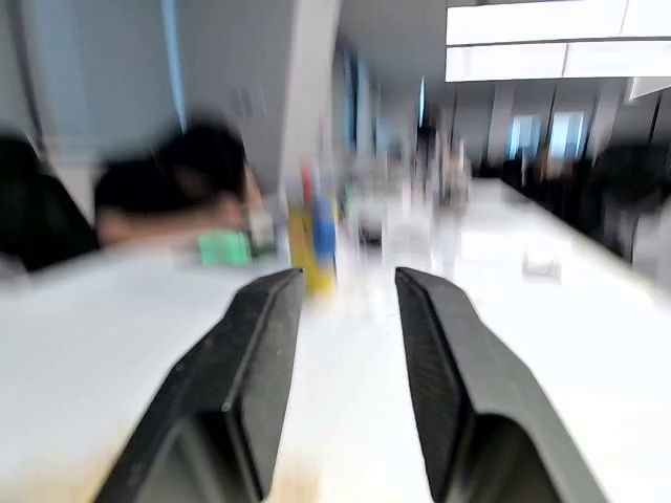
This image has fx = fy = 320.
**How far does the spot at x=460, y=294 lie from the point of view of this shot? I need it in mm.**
73 mm

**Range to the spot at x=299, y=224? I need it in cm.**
50.5 cm

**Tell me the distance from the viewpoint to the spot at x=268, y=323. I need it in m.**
0.068 m

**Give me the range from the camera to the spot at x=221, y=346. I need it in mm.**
62 mm

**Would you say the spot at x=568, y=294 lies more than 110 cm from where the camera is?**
No

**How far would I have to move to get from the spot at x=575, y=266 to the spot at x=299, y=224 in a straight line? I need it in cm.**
63.7 cm

